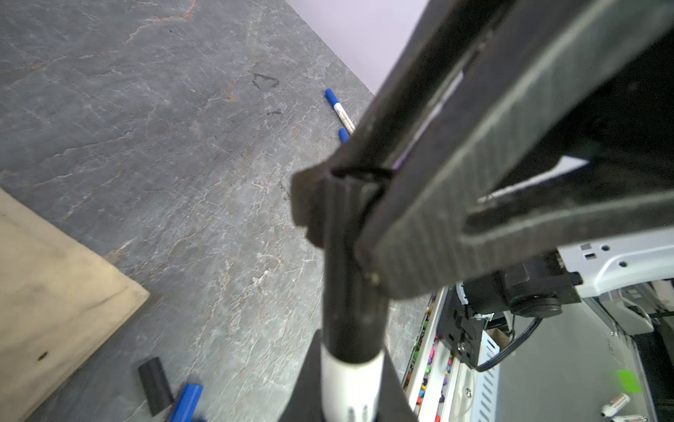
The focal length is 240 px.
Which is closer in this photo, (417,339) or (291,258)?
(291,258)

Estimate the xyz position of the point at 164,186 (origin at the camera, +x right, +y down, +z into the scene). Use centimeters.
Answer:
(-18.4, -2.0, 24.5)

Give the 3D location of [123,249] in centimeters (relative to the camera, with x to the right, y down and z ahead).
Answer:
(-19.1, 3.5, 20.7)

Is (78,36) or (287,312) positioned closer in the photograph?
(287,312)

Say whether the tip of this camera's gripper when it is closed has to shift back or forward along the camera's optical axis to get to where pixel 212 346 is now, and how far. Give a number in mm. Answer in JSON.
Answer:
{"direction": "forward", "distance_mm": 112}

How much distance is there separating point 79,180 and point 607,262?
1.672 feet

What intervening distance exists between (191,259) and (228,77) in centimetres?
26.0

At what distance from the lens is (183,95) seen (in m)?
0.303

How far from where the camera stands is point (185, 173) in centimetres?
26.2

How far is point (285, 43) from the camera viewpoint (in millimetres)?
463

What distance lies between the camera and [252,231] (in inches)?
10.56

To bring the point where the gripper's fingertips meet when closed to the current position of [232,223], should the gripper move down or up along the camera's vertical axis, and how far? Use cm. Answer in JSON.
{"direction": "up", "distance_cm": 3.5}

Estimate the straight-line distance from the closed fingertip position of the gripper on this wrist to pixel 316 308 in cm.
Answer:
18.1

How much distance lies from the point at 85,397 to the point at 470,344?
1.329 ft

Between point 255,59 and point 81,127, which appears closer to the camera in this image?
point 81,127

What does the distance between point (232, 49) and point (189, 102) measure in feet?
0.467

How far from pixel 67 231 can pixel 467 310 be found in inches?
18.05

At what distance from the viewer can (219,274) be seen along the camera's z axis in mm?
234

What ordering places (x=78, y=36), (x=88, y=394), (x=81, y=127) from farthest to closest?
(x=78, y=36)
(x=81, y=127)
(x=88, y=394)

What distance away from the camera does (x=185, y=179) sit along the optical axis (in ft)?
0.849

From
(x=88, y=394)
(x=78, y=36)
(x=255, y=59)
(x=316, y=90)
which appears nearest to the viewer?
(x=88, y=394)

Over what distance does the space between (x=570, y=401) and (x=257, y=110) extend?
67.0cm

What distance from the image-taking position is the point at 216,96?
1.075ft

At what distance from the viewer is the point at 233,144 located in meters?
0.307

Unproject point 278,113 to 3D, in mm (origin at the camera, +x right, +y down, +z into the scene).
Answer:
(-99, -138, 371)

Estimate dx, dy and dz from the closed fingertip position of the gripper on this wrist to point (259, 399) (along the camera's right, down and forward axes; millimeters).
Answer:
(-71, 105, 111)

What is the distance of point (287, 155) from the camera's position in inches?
13.44
